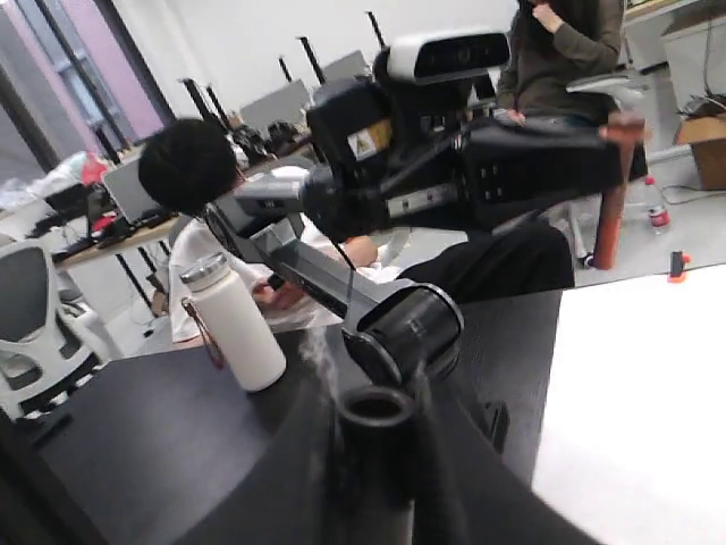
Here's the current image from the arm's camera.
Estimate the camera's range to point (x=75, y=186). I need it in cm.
Around 318.4 cm.
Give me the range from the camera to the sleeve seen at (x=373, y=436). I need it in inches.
Roughly 4.2 in.
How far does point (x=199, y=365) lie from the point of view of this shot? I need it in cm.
Approximately 102.6 cm.
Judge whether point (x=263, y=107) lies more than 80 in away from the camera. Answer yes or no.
yes
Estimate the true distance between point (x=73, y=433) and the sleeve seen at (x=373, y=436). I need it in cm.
approx 106.0 cm
